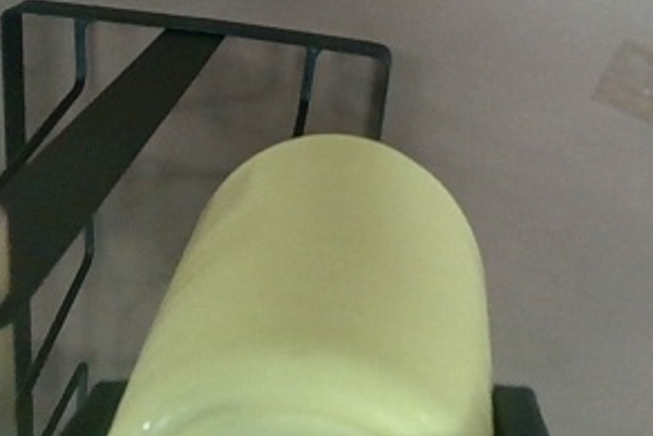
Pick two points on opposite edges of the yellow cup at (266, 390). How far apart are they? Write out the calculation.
Actual size ≈ 5.4 cm
Edge pixels: (128, 390), (488, 390)
Apparent size = 488 - 128 = 360 px
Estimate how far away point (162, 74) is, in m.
0.26
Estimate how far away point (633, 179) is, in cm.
30.7
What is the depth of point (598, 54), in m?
0.29
